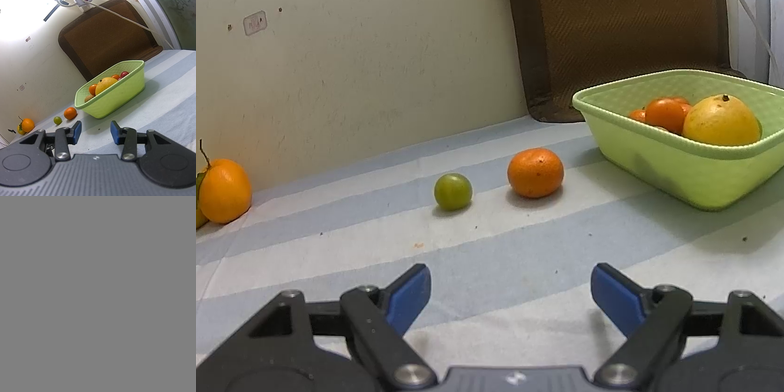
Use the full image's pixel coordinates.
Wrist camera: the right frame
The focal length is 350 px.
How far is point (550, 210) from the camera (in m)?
0.247
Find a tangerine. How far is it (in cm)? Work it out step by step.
Location: (535, 172)
Opposite edges: (508, 180), (563, 166)
Size in pixels = sqrt((563 - 508)^2 + (180 - 166)^2) = 57 px
Actual size ≈ 4.1 cm
Depth = focal length * actual size / size in pixels = 350 * 4.1 / 57 = 25.2 cm
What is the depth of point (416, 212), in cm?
27.6
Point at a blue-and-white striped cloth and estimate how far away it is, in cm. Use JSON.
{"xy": [319, 265], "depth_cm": 22.8}
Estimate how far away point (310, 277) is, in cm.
21.7
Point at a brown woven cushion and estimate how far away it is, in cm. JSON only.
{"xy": [620, 3], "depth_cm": 41.4}
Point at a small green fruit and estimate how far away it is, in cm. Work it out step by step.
Location: (452, 191)
Opposite edges: (433, 192), (472, 192)
Size in pixels = 472 - 433 = 39 px
Actual size ≈ 3.0 cm
Depth = focal length * actual size / size in pixels = 350 * 3.0 / 39 = 26.9 cm
